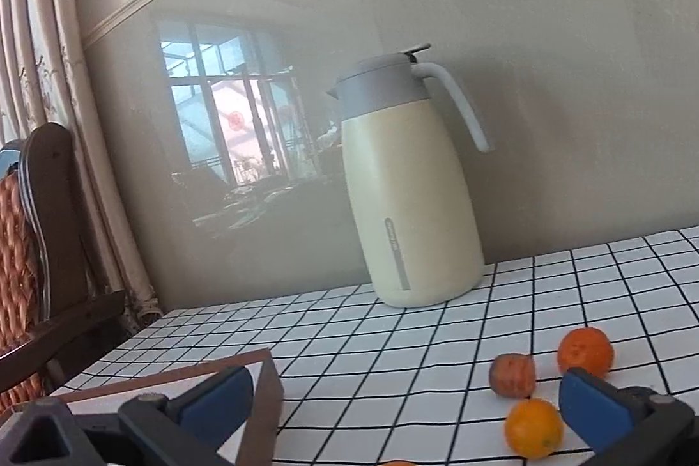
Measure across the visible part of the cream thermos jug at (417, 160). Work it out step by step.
Real size ≈ 26.6 cm
Edge pixels: (393, 54), (448, 298)
Apparent size = √((448 − 393)² + (298 − 54)²) = 250 px
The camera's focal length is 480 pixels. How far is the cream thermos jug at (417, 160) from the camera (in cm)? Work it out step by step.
Distance from the camera = focal length × real size ÷ apparent size = 480 × 26.6 ÷ 250 = 51.1 cm
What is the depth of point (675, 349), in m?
0.30
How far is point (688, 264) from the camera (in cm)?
42.5
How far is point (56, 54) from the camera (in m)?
0.66
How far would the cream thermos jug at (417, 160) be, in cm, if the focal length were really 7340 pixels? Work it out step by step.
Distance from the camera = focal length × real size ÷ apparent size = 7340 × 26.6 ÷ 250 = 781.0 cm
